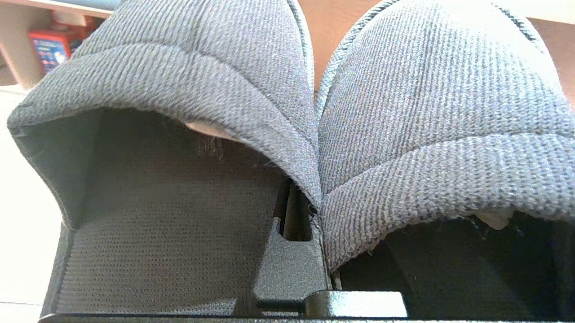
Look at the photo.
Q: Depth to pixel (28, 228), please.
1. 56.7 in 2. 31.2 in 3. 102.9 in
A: 2.
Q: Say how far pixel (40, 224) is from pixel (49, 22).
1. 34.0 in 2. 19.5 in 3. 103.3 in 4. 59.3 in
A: 1.
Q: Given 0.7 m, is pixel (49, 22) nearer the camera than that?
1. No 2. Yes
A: 1.
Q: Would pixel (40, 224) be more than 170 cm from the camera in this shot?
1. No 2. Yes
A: 1.
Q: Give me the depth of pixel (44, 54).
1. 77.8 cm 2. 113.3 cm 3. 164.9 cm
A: 2.
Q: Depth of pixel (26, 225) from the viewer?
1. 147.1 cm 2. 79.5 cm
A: 2.
